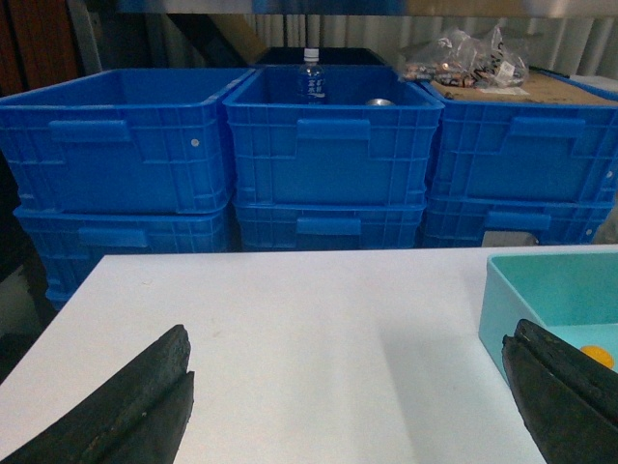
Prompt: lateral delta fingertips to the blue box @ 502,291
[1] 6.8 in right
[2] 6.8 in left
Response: [1]

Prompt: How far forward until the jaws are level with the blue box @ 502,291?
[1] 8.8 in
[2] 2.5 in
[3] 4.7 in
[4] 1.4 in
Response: [1]

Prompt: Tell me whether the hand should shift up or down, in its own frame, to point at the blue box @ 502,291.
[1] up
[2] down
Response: [2]

